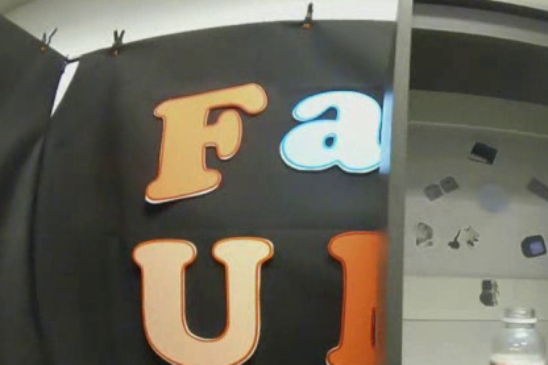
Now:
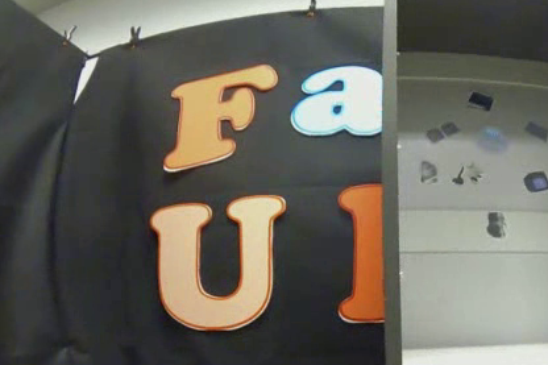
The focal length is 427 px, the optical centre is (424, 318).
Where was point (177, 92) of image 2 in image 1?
[160, 110]
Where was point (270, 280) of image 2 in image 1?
[258, 325]
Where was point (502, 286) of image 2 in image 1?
[491, 353]
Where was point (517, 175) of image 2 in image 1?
[514, 239]
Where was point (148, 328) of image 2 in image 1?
[133, 360]
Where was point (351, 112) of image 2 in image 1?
[343, 146]
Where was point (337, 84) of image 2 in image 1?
[331, 112]
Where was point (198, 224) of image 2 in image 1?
[182, 262]
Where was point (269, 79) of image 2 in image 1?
[258, 101]
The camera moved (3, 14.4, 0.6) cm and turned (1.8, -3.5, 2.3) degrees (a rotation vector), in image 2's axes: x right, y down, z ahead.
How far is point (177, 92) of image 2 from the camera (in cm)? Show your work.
Match in image 1: (160, 110)
Lens distortion: too large to triangulate
Depth ≈ 82.6 cm
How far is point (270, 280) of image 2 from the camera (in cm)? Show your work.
Match in image 1: (258, 325)
Lens distortion: too large to triangulate
Depth ≈ 84.1 cm
